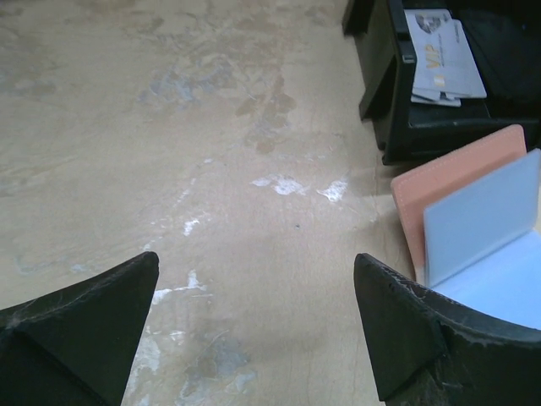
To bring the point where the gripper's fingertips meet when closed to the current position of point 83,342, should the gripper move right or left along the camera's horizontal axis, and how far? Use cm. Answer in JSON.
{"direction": "left", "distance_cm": 4.4}

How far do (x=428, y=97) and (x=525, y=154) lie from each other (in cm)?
8.1

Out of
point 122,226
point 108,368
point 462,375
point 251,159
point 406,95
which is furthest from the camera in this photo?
point 251,159

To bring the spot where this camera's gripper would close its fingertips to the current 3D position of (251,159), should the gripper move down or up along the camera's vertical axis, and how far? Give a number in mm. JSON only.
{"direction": "up", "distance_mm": 60}

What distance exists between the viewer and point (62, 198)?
0.23m

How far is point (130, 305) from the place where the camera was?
11.8cm

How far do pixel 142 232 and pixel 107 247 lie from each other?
24 millimetres

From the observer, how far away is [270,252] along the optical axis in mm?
223

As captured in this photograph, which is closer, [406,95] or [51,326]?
[51,326]

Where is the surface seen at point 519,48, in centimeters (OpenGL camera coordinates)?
(18.0, 11.6, -24.0)

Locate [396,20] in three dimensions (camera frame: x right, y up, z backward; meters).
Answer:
(0.073, 0.111, -0.195)

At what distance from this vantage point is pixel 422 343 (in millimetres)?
82

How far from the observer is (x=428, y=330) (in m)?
0.08

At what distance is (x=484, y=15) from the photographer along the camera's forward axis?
270mm

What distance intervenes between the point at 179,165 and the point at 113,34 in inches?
5.69

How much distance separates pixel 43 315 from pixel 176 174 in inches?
6.75

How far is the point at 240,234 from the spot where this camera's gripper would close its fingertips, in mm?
80

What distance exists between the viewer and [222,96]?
0.27m

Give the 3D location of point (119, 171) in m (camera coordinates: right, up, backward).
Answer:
(-0.113, 0.025, -0.239)

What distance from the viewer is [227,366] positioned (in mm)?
197

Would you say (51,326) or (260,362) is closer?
(51,326)

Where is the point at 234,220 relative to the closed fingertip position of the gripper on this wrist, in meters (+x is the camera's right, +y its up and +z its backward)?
(-0.020, 0.015, -0.081)

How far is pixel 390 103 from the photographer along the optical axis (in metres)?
0.23

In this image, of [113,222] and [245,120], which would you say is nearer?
[113,222]

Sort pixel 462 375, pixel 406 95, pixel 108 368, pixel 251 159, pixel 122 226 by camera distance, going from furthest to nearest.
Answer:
pixel 251 159
pixel 122 226
pixel 406 95
pixel 108 368
pixel 462 375

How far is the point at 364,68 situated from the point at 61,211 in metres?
0.26

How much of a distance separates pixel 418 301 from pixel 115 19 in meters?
0.33
